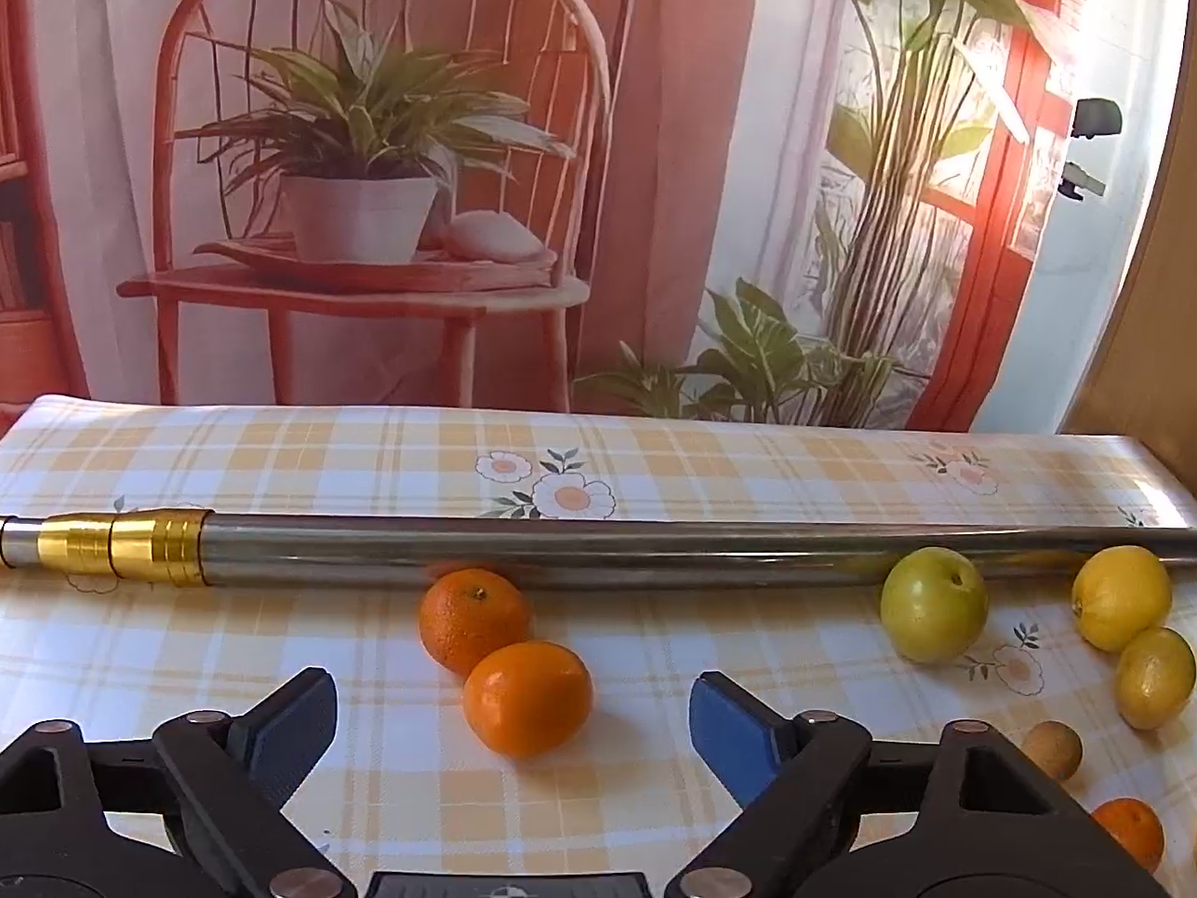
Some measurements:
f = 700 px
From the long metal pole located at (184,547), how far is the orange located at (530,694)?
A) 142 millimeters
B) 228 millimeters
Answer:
A
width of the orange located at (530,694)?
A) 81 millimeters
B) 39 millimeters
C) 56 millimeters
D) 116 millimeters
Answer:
B
